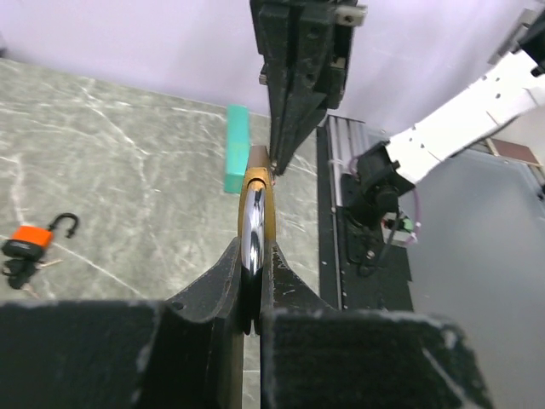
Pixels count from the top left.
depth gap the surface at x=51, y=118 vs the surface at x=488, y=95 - 20.2 cm.
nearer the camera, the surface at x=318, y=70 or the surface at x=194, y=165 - The surface at x=318, y=70.
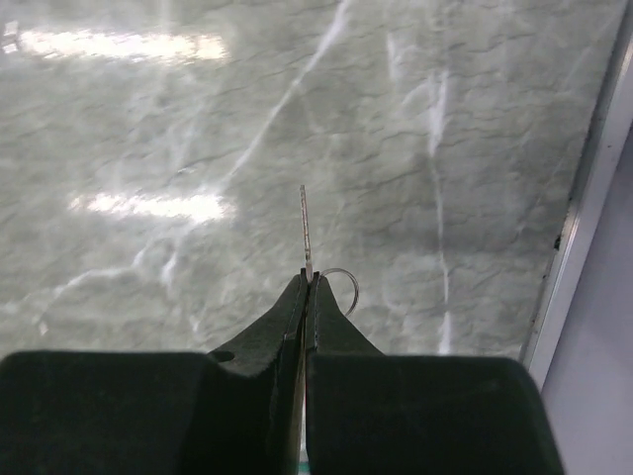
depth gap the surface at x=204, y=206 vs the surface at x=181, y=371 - 14.5 cm.
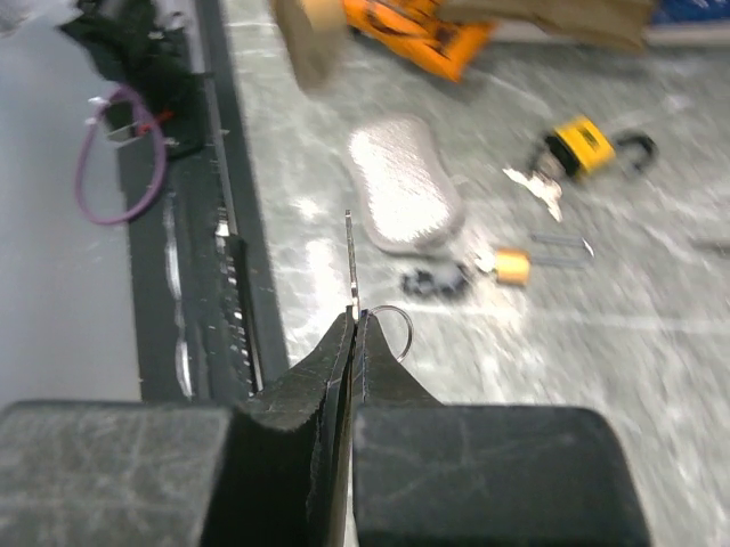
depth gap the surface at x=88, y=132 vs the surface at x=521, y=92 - 11.9 cm.
